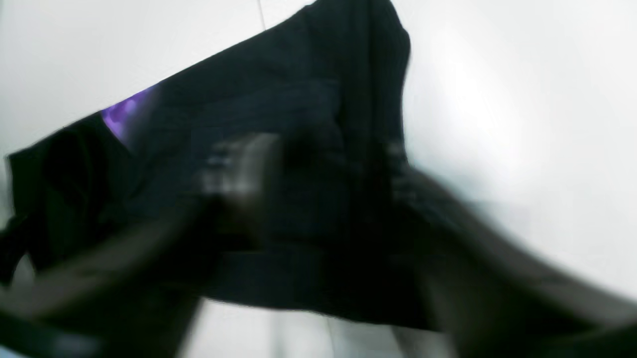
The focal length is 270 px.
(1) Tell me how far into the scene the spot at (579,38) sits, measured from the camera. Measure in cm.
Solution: 14.2 centimetres
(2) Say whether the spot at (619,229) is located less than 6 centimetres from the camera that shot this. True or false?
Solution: false
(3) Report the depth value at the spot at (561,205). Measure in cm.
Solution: 15.0 centimetres
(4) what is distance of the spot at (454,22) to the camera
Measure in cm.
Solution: 16.0 centimetres
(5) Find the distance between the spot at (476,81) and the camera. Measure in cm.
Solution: 15.8 centimetres
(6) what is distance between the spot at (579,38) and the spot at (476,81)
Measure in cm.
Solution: 5.2 centimetres
